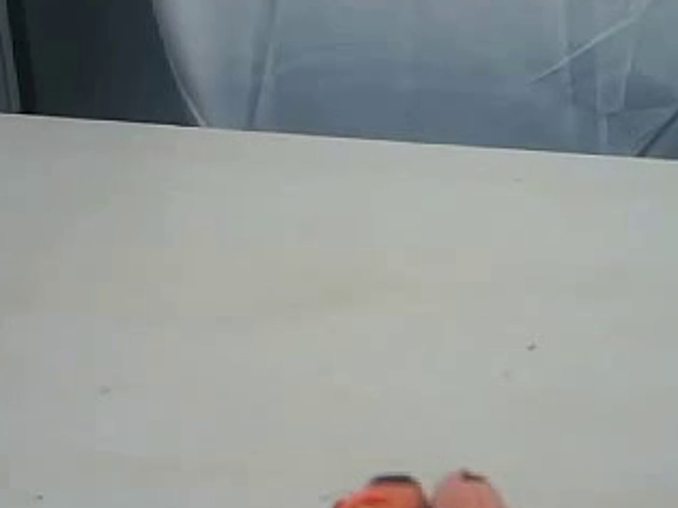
Tell me if the spot at pixel 270,33 is nearer to the camera than 100 centimeters.
Answer: yes
Could you estimate how far the spot at pixel 108,410 is from the camera? (in cm) Round it.
Answer: approximately 44 centimeters
Depth check: which is nearer the camera, the spot at pixel 300,261 or the spot at pixel 500,403?
Answer: the spot at pixel 500,403
Could you tell me how far apart the spot at pixel 571,328 and the spot at pixel 474,453 really are? (in cm) Round it.
Answer: approximately 11 centimeters
For my depth test, please say which of the spot at pixel 571,328 and the spot at pixel 474,453 is the farther object.
Answer: the spot at pixel 571,328
Find the depth of the spot at pixel 222,494. (in cm) Round it.
Answer: approximately 40 centimeters
Estimate the true distance between the spot at pixel 108,410 and the spot at pixel 270,33. (in cm) Round it.
Answer: approximately 38 centimeters
